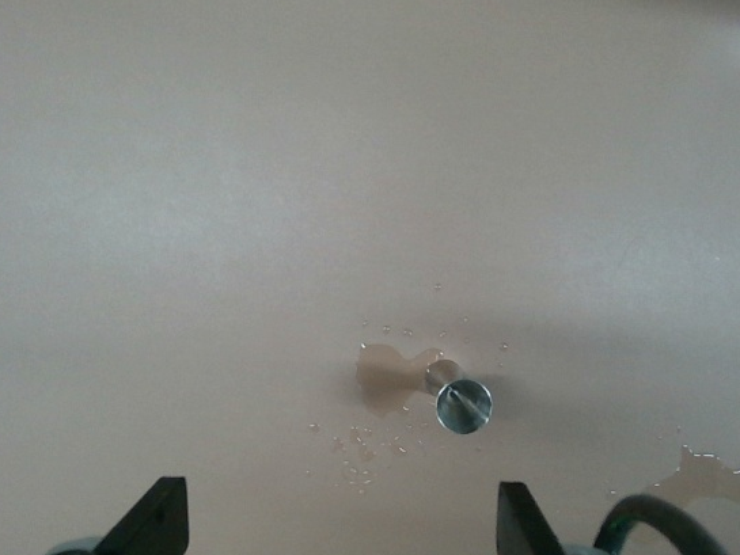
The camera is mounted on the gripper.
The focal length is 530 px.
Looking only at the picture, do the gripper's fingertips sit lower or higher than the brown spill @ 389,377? Lower
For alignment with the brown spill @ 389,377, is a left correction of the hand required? Nope
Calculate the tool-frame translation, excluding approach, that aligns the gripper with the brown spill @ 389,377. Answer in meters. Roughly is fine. Right 0.02 m, then down 0.04 m
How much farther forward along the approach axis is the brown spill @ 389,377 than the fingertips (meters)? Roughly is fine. About 0.39 m
